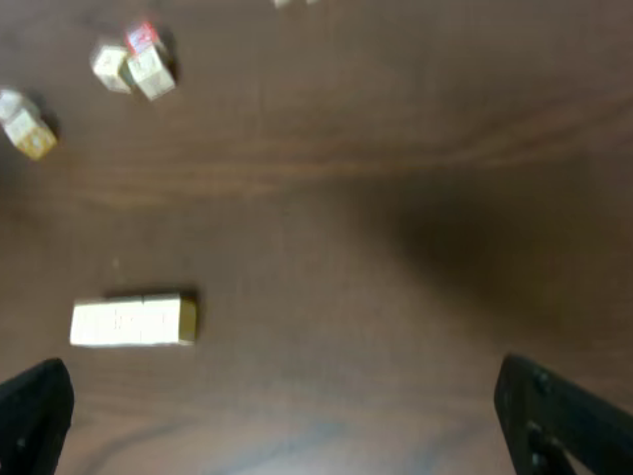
Q1. In this picture, the whitish block at <144, 319> is left of the gripper or right?
A1. left

Q2. Camera distance of the whitish block at <144, 319>? Give it in centimeters.
A2. ~31.3cm

